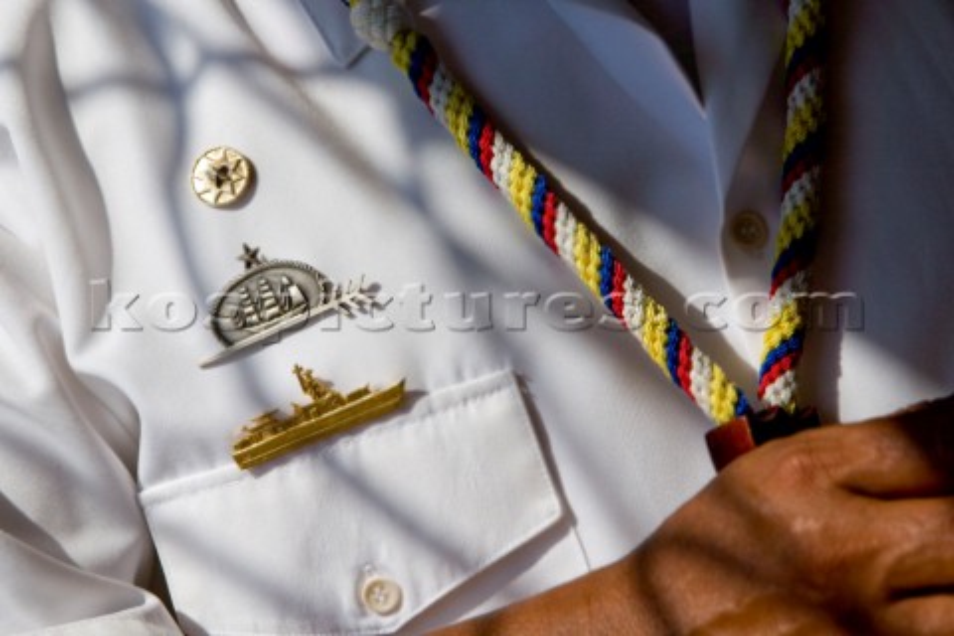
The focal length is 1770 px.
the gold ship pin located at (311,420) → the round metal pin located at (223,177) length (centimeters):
7.3
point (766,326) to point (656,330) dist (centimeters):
3.4
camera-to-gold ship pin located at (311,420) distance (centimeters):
50.0
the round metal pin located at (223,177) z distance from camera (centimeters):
50.4
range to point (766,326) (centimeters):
49.7
